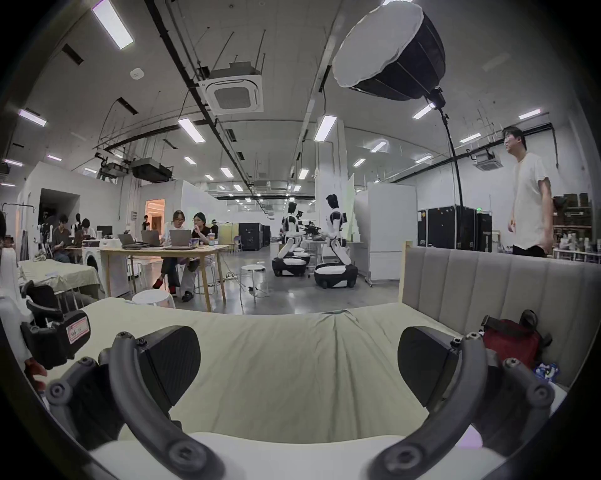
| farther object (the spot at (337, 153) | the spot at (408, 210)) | the spot at (337, 153) |
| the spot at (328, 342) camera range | 2ft |
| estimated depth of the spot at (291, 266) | 12ft |
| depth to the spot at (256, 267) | 8ft |
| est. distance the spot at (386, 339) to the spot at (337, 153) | 20ft |
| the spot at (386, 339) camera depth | 2ft |
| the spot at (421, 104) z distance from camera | 12ft |
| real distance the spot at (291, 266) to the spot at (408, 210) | 8ft |
